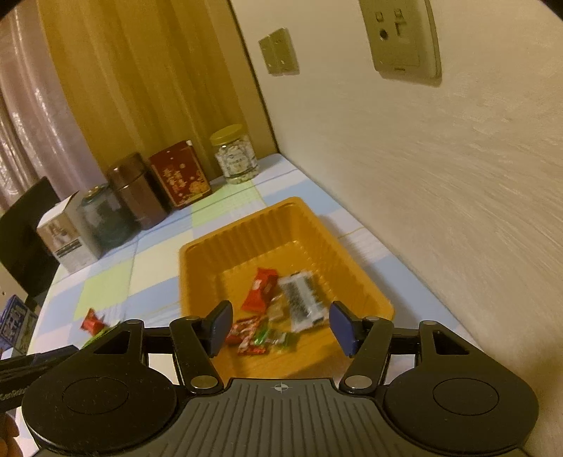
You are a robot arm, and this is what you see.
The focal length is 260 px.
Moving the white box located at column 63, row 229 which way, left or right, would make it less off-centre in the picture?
right

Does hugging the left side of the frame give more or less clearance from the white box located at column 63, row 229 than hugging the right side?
less

